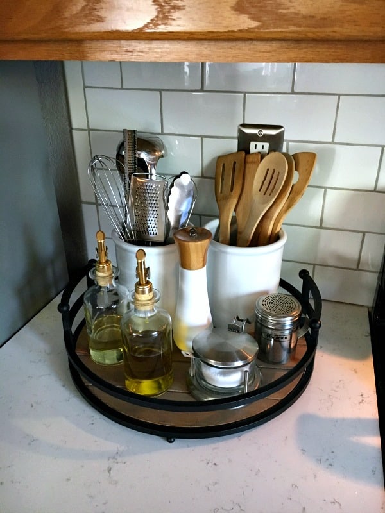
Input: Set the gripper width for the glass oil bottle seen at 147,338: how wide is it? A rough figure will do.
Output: 7 cm
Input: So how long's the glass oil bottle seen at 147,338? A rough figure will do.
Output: 21 cm
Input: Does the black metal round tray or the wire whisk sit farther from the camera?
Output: the wire whisk
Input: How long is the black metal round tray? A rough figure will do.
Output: 33 cm
